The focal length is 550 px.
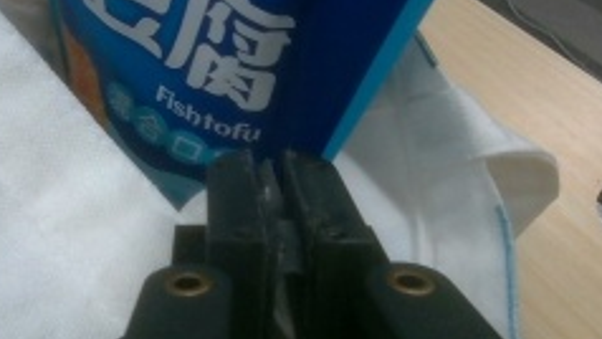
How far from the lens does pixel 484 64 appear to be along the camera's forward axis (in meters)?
0.394

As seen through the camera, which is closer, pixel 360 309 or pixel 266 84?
pixel 360 309

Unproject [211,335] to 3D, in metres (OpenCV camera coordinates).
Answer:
(-0.010, 0.018, 0.060)

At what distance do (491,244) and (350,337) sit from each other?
0.506ft

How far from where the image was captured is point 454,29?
0.411 metres

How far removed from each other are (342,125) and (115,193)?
6.5 centimetres

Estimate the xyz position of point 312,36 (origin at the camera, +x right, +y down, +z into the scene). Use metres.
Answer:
(0.002, -0.035, 0.144)

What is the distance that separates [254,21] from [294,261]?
7.9 cm

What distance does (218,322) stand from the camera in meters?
0.062

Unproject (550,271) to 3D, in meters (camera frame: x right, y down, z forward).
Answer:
(0.125, 0.052, 0.304)

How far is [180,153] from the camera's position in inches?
7.24

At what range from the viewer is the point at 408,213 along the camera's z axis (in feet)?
0.709

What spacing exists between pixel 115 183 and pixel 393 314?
7.7cm

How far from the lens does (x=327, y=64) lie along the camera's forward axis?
0.480ft

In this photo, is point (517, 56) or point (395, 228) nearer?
point (395, 228)

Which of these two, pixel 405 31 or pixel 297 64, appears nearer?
pixel 405 31

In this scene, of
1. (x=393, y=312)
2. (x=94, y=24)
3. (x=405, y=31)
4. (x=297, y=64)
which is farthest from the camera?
(x=94, y=24)

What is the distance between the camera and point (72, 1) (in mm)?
181

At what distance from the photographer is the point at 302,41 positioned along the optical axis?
0.483ft

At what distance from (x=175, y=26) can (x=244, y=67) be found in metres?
0.027

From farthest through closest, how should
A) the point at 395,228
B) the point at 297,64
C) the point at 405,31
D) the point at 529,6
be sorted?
1. the point at 529,6
2. the point at 395,228
3. the point at 297,64
4. the point at 405,31

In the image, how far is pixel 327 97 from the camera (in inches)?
6.00
